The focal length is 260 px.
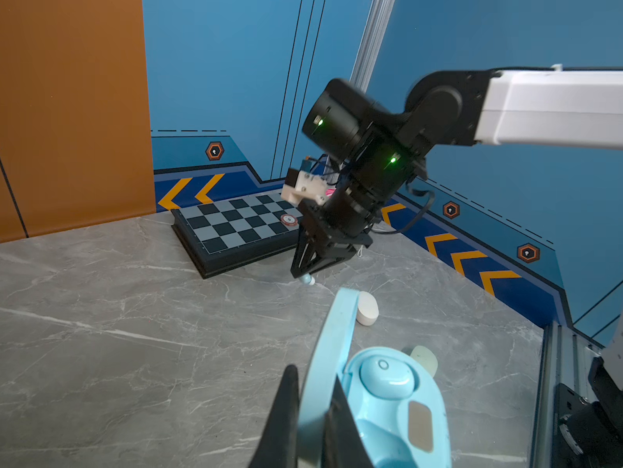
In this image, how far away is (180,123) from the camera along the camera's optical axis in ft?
1.732

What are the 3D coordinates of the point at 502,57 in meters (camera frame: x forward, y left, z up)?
(0.587, -0.431, 0.374)

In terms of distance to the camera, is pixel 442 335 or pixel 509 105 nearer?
pixel 509 105

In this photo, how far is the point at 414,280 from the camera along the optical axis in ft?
2.007

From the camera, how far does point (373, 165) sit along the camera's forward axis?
277mm

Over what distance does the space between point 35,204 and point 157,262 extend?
21.2cm

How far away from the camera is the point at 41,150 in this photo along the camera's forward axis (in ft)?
1.312

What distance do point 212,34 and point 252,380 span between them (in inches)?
22.08

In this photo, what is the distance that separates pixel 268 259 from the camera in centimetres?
53.4

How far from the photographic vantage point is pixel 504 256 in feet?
2.219

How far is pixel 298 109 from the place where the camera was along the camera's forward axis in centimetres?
72.6

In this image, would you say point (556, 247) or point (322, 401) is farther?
point (556, 247)

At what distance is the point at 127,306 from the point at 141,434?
0.166 m

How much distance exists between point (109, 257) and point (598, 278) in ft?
3.178

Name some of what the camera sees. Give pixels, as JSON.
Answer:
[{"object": "open blue case", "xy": [394, 408]}]

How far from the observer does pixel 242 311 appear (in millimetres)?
423

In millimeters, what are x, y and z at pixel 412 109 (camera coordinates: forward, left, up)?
(242, -94, 109)

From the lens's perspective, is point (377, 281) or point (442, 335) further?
point (377, 281)
